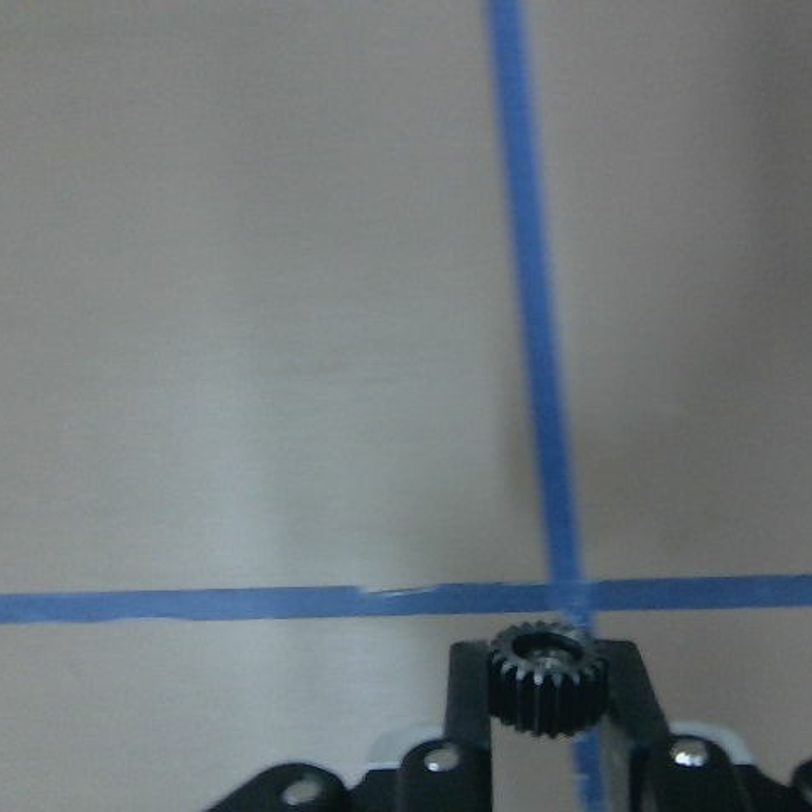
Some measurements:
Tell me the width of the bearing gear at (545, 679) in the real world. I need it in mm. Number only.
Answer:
22
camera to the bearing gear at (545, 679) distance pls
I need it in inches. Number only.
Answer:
6
